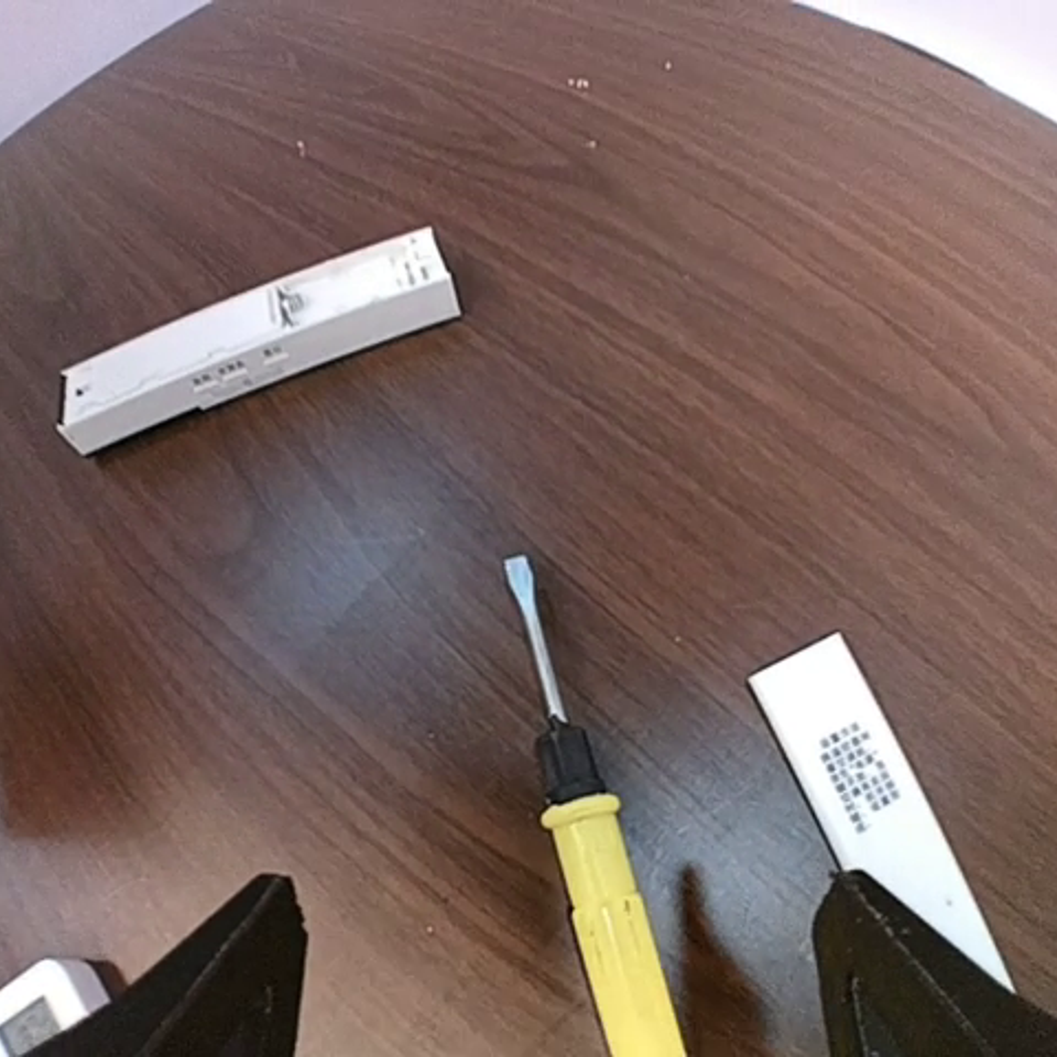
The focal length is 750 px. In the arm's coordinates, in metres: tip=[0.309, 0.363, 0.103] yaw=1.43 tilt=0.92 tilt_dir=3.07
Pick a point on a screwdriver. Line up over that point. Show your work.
Screwdriver: pixel (622, 970)
Spot straight below the gripper: (587, 913)
Error right in the picture ≈ 0.008 m
Error up in the picture ≈ -0.014 m
Picture right, in the arm's axes = (cos(yaw), sin(yaw)) = (cos(1.43), sin(1.43)) = (0.140, 0.990)
Picture up, in the arm's axes = (-sin(yaw), cos(yaw)) = (-0.990, 0.140)
Move = error right × picture right + error up × picture up = 0.008 × (0.140, 0.990) + (-0.014) × (-0.990, 0.140) = (0.015, 0.006) m
New position = tip + move = (0.309, 0.363) + (0.015, 0.006) = (0.324, 0.369) m
Length of the move = √(0.015² + 0.006²) = 0.016 m
Lined up to begin with (within 0.02 m)? 0.016 < 0.02, so yes
